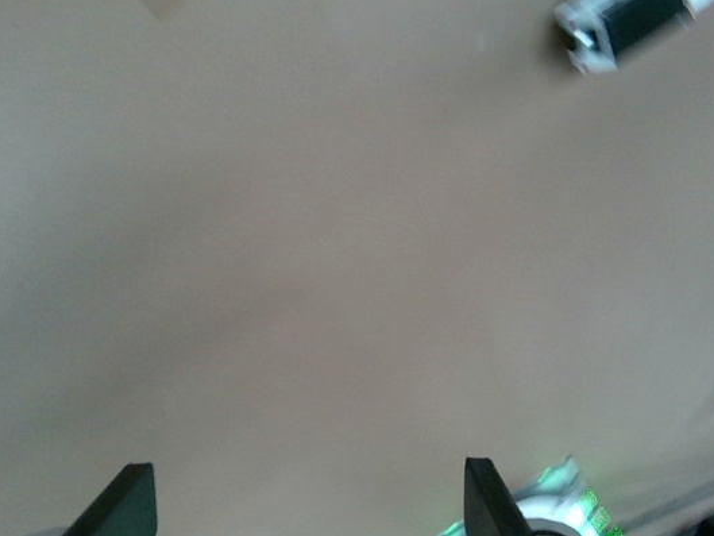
Of the point at [64, 498] and the point at [679, 7], the camera is farther from the point at [64, 498].
Between the point at [614, 149] and the point at [250, 60], the one that lies farther from the camera is the point at [614, 149].
The distance from the camera to the point at [8, 481] comes out to 47.8cm.
